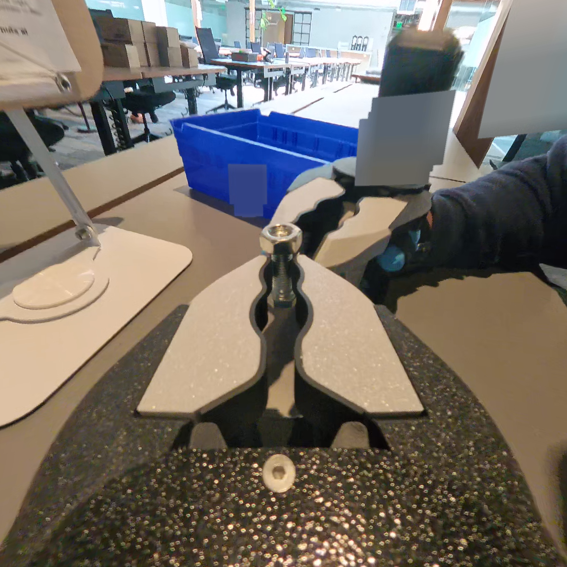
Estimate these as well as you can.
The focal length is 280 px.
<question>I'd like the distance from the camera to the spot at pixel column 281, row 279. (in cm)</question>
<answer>14 cm</answer>
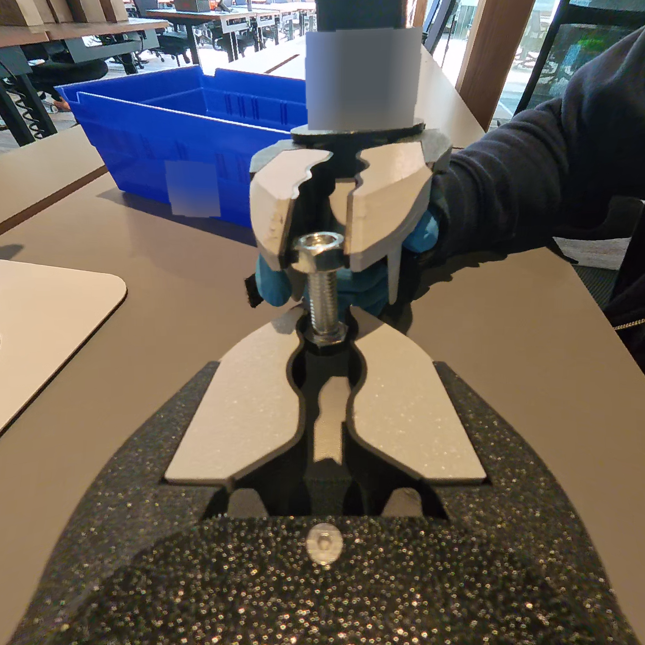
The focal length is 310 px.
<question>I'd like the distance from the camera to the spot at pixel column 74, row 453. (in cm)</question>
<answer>17 cm</answer>
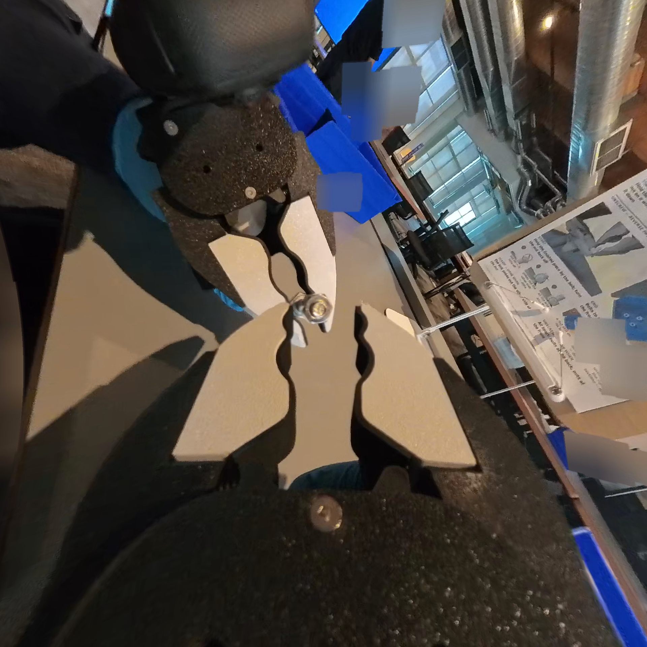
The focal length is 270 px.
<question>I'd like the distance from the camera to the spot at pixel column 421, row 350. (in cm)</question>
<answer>10 cm</answer>
